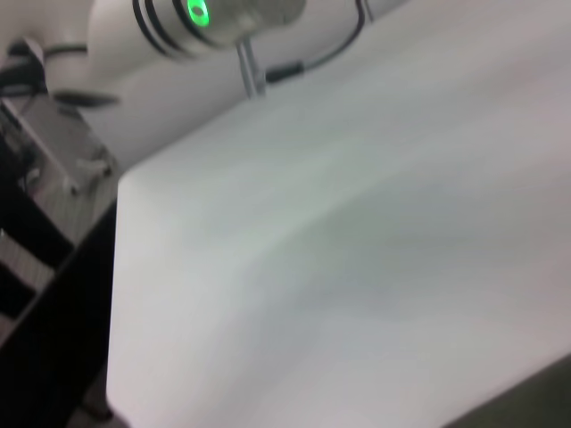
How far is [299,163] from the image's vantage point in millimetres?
527

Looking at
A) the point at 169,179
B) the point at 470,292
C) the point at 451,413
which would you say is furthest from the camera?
the point at 169,179

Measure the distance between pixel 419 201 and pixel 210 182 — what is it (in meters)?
0.268

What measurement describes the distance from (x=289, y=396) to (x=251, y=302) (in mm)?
96

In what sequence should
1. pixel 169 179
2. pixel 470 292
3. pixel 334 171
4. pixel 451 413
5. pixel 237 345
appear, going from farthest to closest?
pixel 169 179 → pixel 334 171 → pixel 237 345 → pixel 470 292 → pixel 451 413

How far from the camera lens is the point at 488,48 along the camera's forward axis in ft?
1.714

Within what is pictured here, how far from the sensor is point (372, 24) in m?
0.725

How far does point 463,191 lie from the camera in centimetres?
38.3

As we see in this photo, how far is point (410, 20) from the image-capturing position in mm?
671

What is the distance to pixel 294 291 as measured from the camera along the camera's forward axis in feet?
1.265

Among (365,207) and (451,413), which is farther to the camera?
(365,207)

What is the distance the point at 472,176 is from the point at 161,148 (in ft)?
1.629

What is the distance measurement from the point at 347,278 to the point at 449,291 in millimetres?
73

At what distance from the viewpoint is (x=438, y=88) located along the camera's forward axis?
511 millimetres

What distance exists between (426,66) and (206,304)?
330 mm

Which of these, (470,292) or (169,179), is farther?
(169,179)

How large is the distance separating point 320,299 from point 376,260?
0.046 meters

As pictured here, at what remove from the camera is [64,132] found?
114.14 inches

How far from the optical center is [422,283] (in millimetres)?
336

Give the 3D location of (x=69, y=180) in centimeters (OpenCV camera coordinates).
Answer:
(-117.0, -19.0, 288.1)

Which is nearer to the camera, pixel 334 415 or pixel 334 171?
pixel 334 415

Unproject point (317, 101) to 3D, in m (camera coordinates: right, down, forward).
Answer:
(0.031, -0.133, 0.622)

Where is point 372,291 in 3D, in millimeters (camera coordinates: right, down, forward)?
(53, 48, 350)
